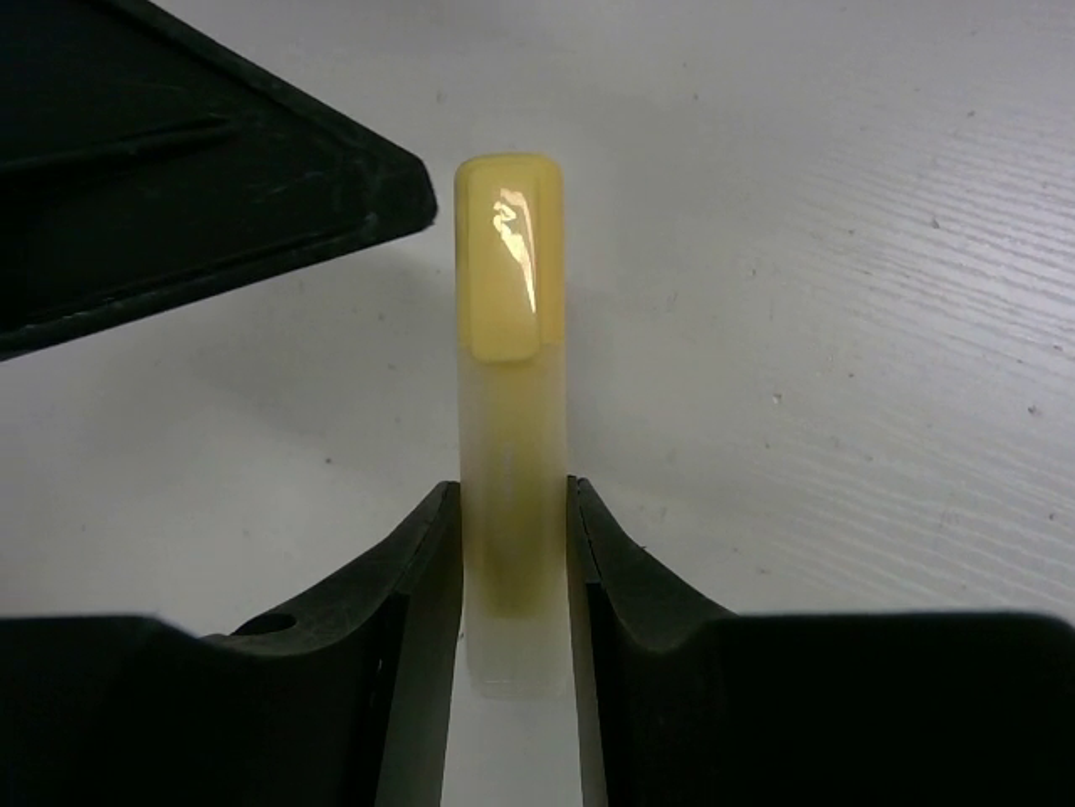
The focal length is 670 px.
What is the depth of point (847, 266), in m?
0.190
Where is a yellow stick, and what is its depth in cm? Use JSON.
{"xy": [508, 338], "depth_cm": 13.5}
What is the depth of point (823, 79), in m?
0.192
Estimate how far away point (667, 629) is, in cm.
6.9
